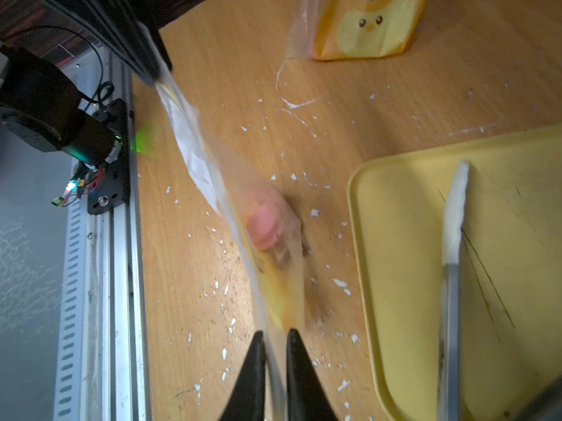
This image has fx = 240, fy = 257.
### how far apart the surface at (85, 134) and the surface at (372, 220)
Around 391 mm, point to point.

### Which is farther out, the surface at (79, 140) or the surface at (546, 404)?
Probably the surface at (79, 140).

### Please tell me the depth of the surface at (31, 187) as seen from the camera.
411 mm from the camera.

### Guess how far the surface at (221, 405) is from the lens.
Approximately 226 mm.

